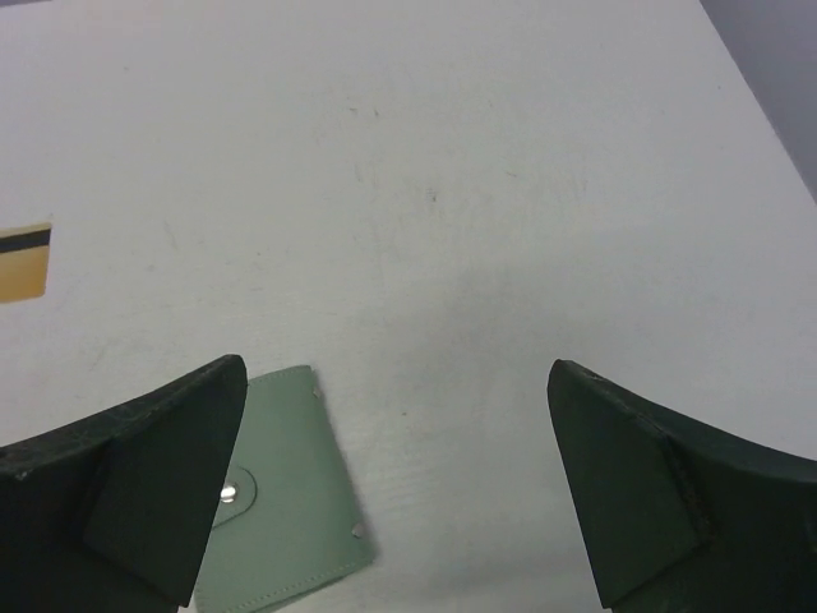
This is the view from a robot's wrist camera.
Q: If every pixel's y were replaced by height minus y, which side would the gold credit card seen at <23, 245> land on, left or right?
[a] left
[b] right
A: a
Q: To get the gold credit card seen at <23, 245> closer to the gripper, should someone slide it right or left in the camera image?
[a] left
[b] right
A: b
